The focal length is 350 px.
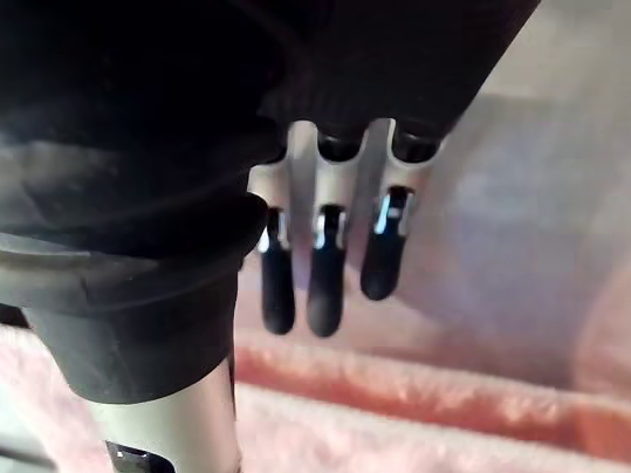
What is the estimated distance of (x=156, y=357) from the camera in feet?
0.20

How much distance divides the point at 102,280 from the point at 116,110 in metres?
0.03

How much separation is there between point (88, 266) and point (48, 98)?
25 mm

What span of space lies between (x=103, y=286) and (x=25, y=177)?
1.9 cm

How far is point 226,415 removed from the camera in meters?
0.08

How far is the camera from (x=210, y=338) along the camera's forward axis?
7.1cm

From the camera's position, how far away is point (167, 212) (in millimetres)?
60

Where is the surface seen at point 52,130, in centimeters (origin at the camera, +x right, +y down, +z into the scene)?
(-3.8, -1.5, 5.1)

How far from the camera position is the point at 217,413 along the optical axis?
0.08m

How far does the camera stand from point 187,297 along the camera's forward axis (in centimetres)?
6.5

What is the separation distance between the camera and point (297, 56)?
0.232 ft

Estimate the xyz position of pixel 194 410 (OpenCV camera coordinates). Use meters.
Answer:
(-0.027, 0.038, 0.073)

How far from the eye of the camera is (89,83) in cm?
4.9

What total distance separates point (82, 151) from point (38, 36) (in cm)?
1.5

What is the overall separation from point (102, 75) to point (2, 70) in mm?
12

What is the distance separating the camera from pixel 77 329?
58mm

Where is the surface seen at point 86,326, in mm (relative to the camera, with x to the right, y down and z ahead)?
(-40, 15, 58)
